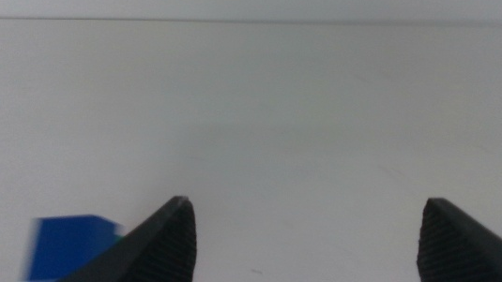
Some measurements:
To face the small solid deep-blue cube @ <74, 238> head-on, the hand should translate 18.2 centimetres left and 14.9 centimetres down.
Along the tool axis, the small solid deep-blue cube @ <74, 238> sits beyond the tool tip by 19.8 centimetres.
